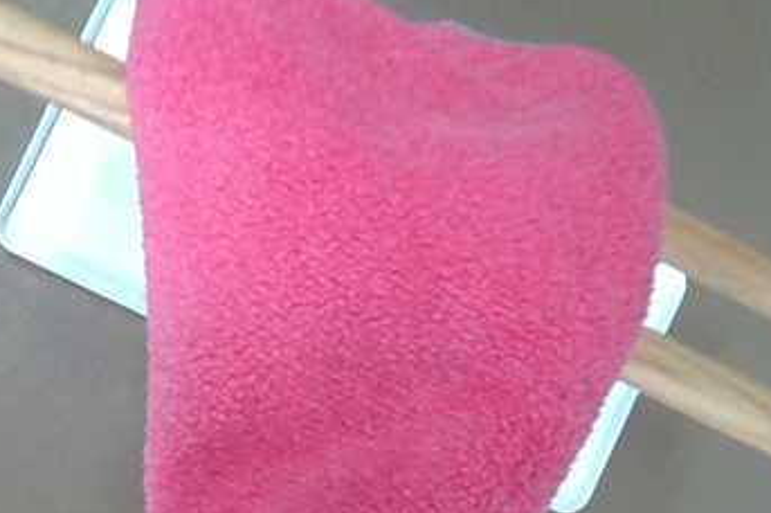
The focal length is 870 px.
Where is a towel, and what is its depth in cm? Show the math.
Position in the image: (403, 214)
Edge pixels: (149, 297), (648, 297)
Span in pixels = 648 - 149 = 499 px
True span ≈ 8.9 cm
Depth = focal length * true span / span in pixels = 870 * 8.9 / 499 = 15.5 cm
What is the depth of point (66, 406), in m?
0.308
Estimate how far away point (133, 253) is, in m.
0.307
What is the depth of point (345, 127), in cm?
15.7
